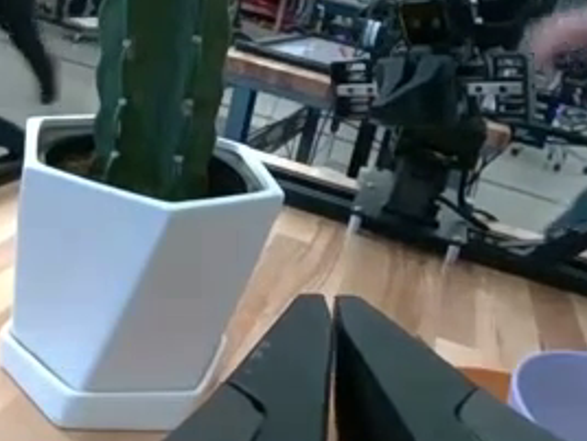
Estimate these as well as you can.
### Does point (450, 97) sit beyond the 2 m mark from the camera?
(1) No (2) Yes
(1) No

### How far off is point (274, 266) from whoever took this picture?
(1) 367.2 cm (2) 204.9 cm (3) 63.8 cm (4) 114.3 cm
(3) 63.8 cm

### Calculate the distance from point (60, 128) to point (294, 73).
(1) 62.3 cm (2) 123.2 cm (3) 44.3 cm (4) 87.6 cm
(2) 123.2 cm

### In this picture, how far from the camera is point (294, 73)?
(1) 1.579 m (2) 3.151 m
(1) 1.579 m

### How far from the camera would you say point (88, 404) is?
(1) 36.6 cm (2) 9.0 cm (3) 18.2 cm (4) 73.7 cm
(1) 36.6 cm

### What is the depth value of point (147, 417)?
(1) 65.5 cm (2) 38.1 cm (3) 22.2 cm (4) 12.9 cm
(2) 38.1 cm

